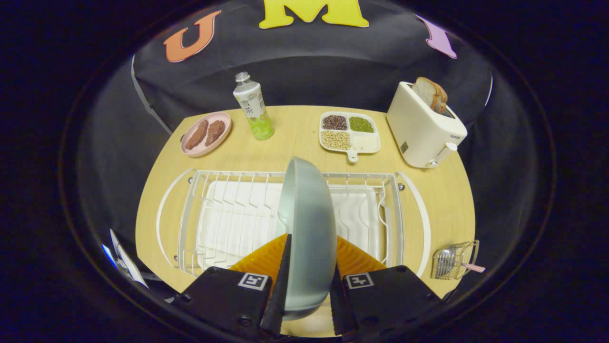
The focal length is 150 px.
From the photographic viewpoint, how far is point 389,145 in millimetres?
399

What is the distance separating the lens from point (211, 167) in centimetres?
37.0

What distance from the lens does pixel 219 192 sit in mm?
323

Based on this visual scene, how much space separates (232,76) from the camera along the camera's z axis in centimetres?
39.7

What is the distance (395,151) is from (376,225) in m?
0.248

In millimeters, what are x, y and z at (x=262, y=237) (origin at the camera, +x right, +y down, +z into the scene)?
(-91, 138, 268)

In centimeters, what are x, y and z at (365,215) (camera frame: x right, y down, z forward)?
(11.4, 9.2, 28.6)

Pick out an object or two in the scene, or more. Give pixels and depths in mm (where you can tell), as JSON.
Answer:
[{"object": "basket", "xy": [454, 260]}, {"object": "rack", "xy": [214, 214], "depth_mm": 292}, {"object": "plate", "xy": [307, 228]}]

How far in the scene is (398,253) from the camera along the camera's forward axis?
180mm

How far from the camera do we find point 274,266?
82 mm

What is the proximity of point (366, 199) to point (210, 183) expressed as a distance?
0.382m

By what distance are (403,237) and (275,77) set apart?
2.034 feet

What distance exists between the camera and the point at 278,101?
0.531 metres

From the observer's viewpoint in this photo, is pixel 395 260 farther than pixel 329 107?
No

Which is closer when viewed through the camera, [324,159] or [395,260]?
[395,260]

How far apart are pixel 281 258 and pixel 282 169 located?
282 millimetres

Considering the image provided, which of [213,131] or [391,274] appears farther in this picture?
[213,131]

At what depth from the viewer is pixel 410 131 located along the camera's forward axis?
295 mm
